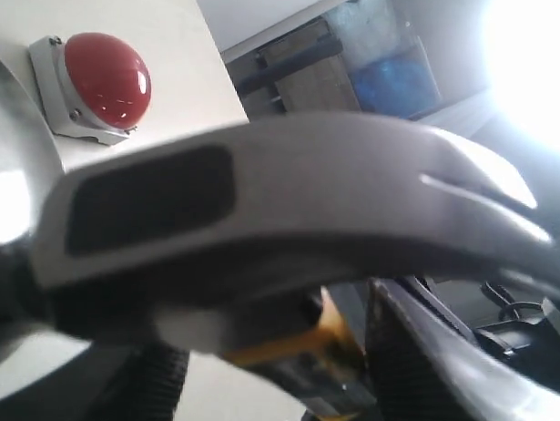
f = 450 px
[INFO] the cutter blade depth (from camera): Not in this picture.
[INFO] red button (x, y): <108, 78>
[INFO] straight-line distance the surface at <442, 79> to the surface at <221, 106>: 2929 millimeters.
